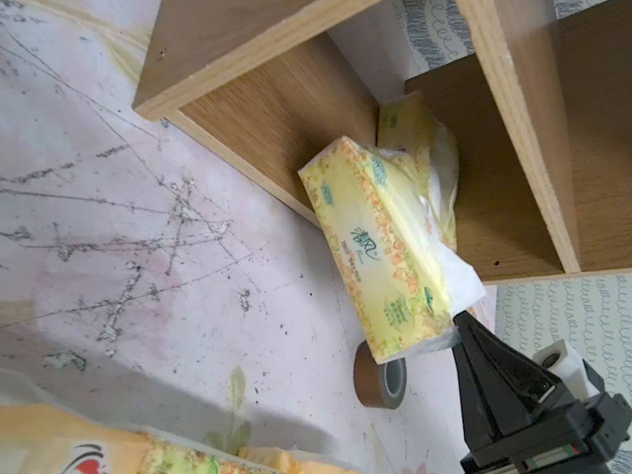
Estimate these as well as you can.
**Question:** distance camera the tape roll at <381, 381>
**Answer:** 35.0 centimetres

**Question:** Camera-wise, the spot at pixel <19, 392> or the spot at pixel <52, 219>, which is closer?
**Answer:** The spot at pixel <19, 392>

**Question:** Which lies at a shorter distance from the camera: the spot at pixel <227, 390> or the spot at pixel <607, 14>?
**Answer:** The spot at pixel <227, 390>

**Question:** Checking: how far is the spot at pixel <216, 343> from my camera right now?
**Answer:** 24.8 centimetres

